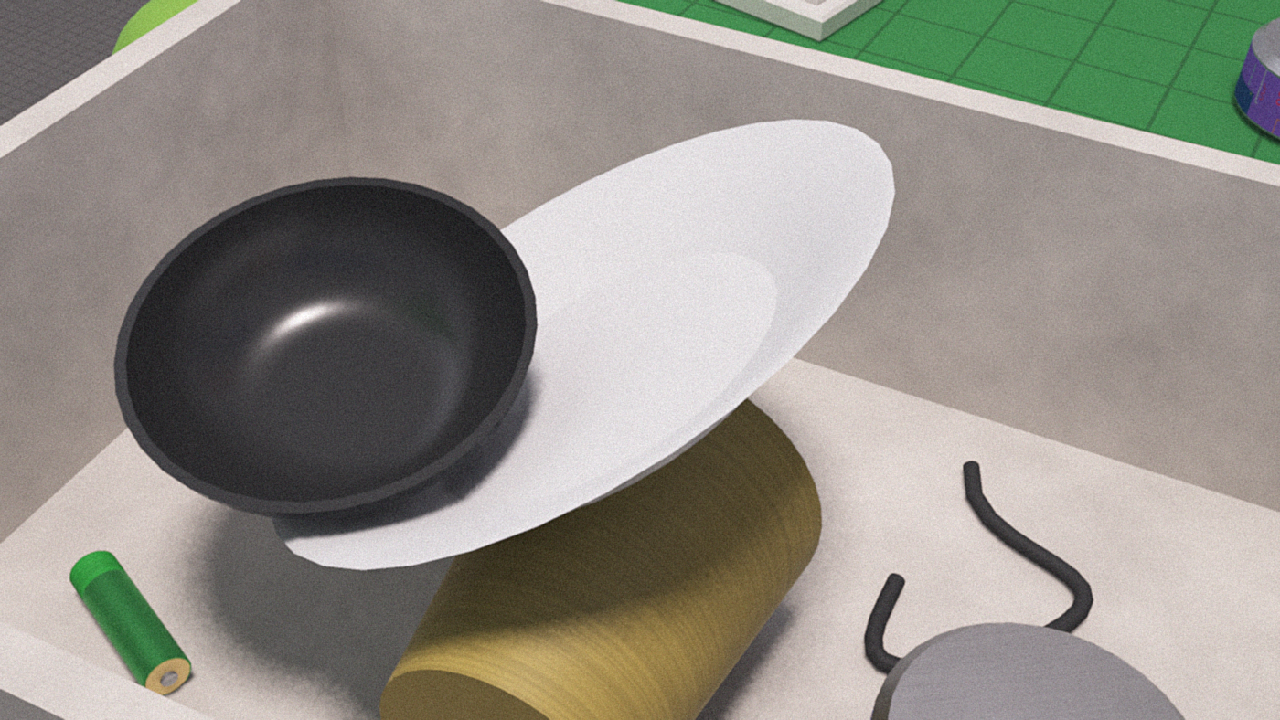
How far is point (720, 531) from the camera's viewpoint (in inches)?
13.84

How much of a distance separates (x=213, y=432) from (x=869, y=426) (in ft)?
0.75

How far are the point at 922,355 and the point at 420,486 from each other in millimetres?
220

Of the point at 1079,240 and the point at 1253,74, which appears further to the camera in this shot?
the point at 1253,74

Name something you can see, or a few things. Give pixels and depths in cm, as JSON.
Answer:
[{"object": "bowl", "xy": [326, 347], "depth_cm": 38.8}]

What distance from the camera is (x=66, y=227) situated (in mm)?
421

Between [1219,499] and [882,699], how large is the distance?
0.17m

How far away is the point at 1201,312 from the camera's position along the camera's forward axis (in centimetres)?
43.5

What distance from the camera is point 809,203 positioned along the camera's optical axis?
14.47 inches

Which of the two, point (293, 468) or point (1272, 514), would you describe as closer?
point (293, 468)

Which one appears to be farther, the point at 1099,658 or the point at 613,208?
the point at 613,208

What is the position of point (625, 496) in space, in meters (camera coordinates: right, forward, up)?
(-0.003, 0.346, -0.033)

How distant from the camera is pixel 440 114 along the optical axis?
1.707 ft

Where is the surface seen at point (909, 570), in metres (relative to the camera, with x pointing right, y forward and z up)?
(0.084, 0.441, -0.066)

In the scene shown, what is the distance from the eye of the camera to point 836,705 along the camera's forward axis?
40.2 cm

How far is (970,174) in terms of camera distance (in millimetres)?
441

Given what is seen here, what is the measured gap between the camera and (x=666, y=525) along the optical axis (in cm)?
34.4

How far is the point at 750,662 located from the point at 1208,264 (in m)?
0.18
